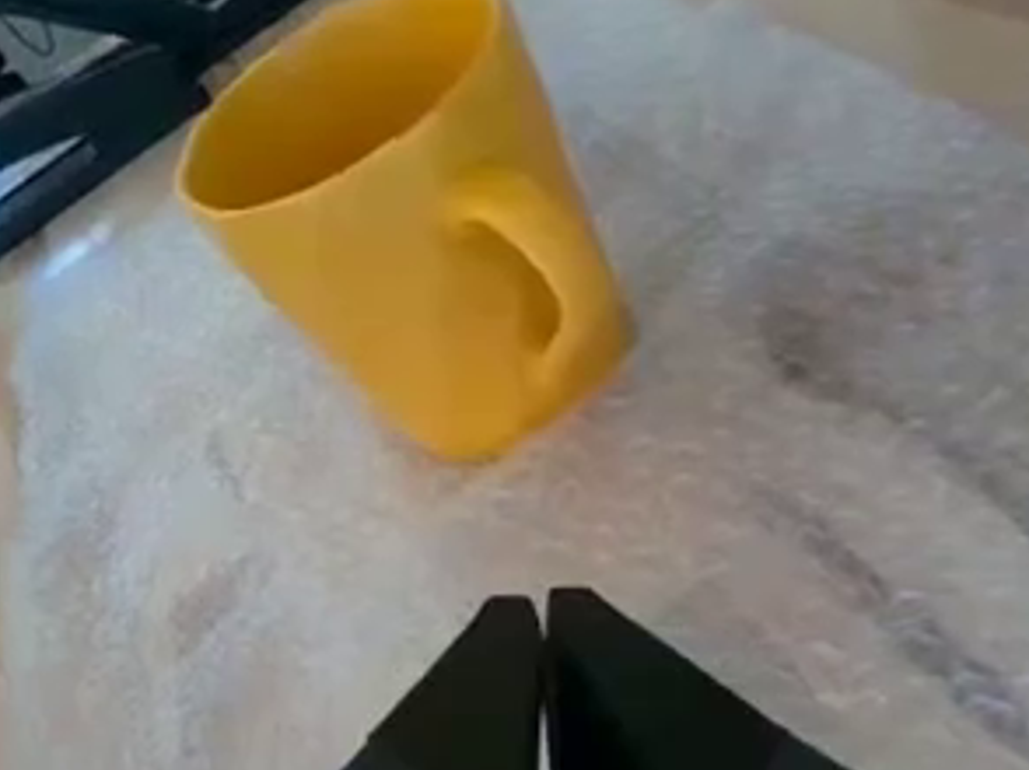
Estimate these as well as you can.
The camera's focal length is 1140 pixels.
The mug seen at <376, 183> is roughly 0.075 metres across.
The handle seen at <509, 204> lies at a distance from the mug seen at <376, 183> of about 0.030 metres.
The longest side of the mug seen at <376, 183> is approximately 0.122 metres.
